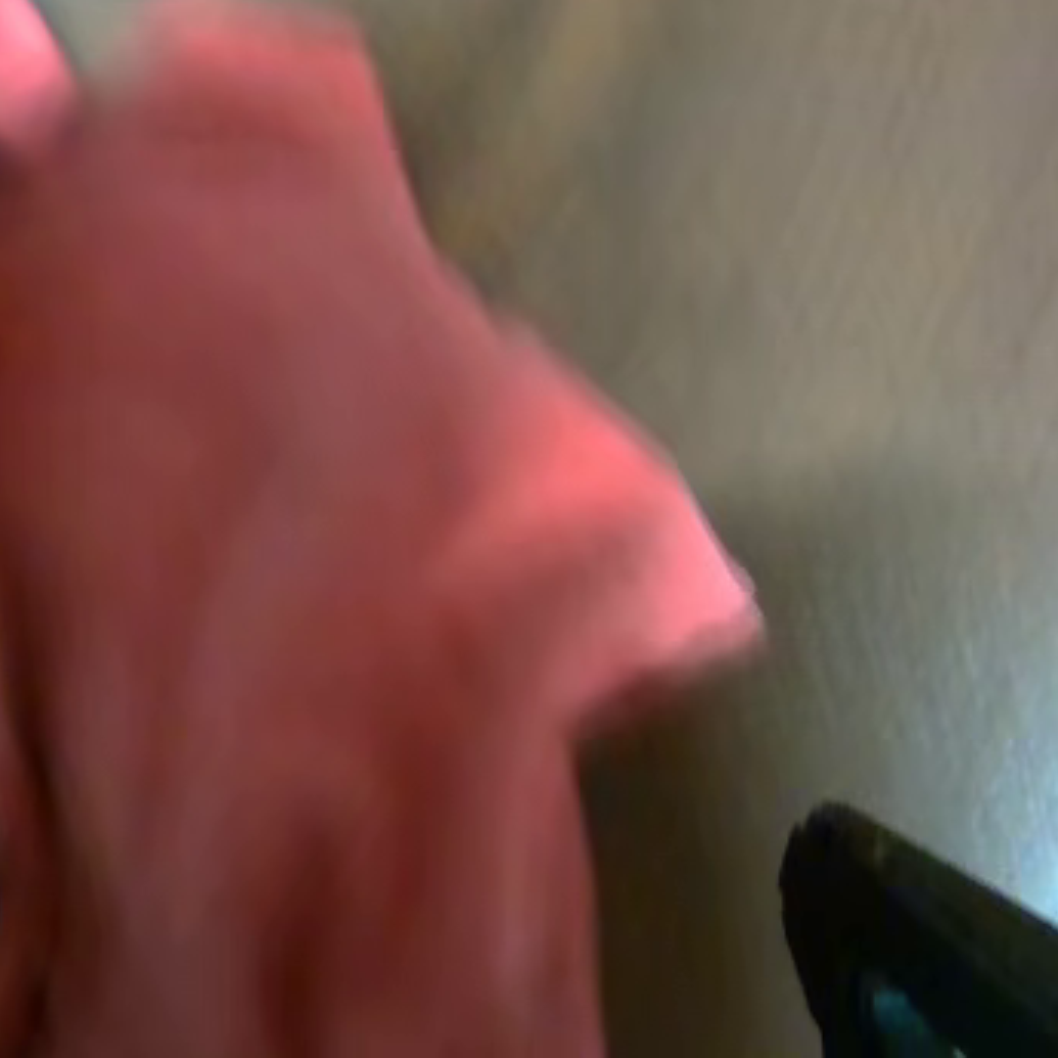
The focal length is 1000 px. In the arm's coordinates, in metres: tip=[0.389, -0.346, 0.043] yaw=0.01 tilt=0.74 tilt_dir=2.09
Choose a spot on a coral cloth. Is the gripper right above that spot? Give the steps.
Coral cloth: pixel (4, 473)
Where the gripper would land: (496, 815)
Error right in the picture ≈ -0.076 m
Error up in the picture ≈ 0.048 m
Picture right, in the arm's axes = (cos(yaw), sin(yaw)) = (cos(0.01), sin(0.01)) = (1.000, 0.010)
Picture up, in the arm's axes = (-sin(yaw), cos(yaw)) = (-0.010, 1.000)
Move = error right × picture right + error up × picture up = -0.076 × (1.000, 0.010) + 0.048 × (-0.010, 1.000) = (-0.076, 0.047) m
New position = tip + move = (0.389, -0.346) + (-0.076, 0.047) = (0.313, -0.299) m
Distance to move = √((-0.076)² + 0.047²) = 0.089 m
Lined up (within 0.02 m)? 0.089 ≥ 0.02, so no
